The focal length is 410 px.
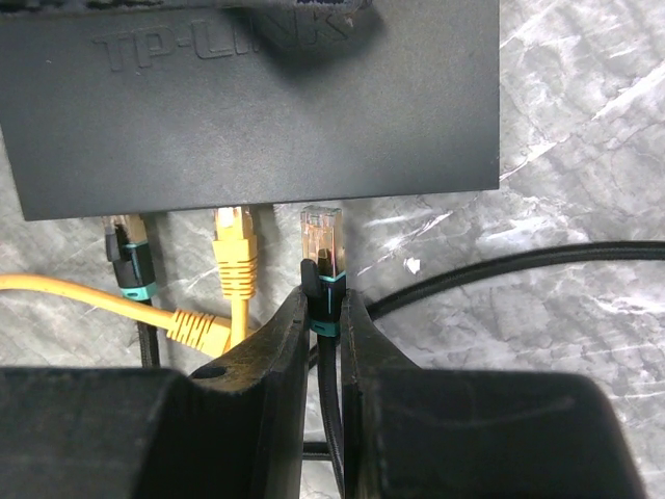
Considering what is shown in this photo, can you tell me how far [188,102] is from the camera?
0.403 feet

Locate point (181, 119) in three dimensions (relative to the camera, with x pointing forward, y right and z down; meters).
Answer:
(0.125, -0.049, -0.039)

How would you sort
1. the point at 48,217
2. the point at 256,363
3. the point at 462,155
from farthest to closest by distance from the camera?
the point at 48,217 → the point at 462,155 → the point at 256,363

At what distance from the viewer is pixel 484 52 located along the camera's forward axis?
0.108 meters

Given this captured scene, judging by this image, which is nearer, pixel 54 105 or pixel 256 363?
pixel 256 363

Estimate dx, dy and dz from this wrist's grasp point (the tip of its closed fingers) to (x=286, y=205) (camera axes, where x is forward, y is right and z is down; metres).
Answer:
(0.002, -0.015, -0.034)

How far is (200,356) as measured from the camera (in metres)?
0.172

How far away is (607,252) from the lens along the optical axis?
0.450ft

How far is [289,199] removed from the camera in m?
0.126

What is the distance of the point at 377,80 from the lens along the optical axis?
0.373 feet

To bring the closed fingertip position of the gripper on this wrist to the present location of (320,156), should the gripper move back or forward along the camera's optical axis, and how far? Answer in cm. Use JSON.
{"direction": "back", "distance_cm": 2.8}

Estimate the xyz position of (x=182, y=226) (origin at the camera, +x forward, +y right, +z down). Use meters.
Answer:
(0.160, -0.062, -0.008)

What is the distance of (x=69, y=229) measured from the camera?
0.168 meters

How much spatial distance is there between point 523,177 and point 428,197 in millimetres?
32

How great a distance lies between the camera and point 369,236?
0.150m

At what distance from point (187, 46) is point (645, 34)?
0.137 meters

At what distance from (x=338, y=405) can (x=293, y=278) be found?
0.050 metres

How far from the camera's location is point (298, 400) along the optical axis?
0.109m

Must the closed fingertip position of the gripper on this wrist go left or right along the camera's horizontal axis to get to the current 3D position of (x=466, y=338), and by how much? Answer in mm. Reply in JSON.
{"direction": "right", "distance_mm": 52}

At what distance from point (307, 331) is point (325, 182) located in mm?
46

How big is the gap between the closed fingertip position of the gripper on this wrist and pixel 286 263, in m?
0.021

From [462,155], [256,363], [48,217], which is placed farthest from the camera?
[48,217]

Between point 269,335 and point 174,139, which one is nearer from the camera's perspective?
point 269,335

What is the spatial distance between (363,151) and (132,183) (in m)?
0.075

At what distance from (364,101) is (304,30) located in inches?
1.00

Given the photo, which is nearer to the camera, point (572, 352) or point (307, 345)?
point (307, 345)

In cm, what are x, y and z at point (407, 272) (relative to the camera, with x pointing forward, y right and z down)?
(15.0, 2.5, 0.9)
